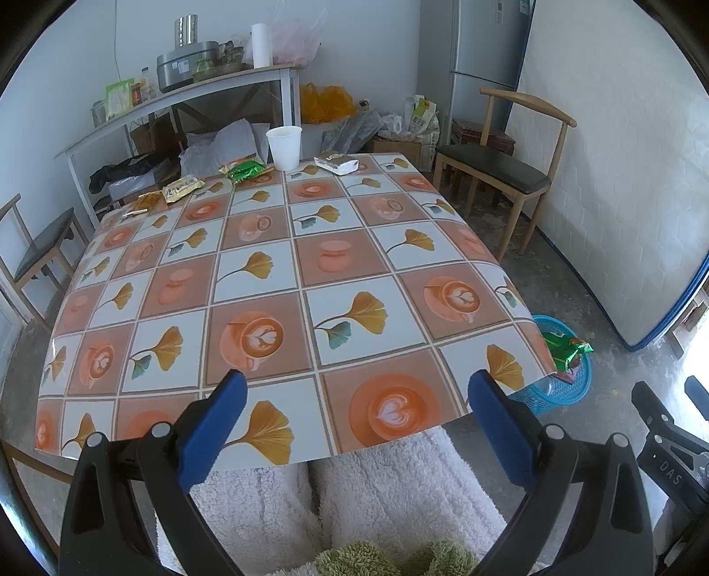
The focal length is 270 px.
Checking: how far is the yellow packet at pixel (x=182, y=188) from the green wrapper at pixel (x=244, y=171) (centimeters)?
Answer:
14.2 centimeters.
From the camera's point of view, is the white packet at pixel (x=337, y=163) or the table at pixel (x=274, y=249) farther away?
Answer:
The white packet.
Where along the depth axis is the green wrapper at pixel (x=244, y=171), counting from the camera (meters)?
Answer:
0.454 meters.
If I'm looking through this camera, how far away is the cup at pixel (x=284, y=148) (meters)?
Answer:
0.477 meters.
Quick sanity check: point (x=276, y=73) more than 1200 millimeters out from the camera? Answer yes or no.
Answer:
No.
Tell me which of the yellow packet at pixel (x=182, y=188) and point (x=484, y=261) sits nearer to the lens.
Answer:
Point (x=484, y=261).
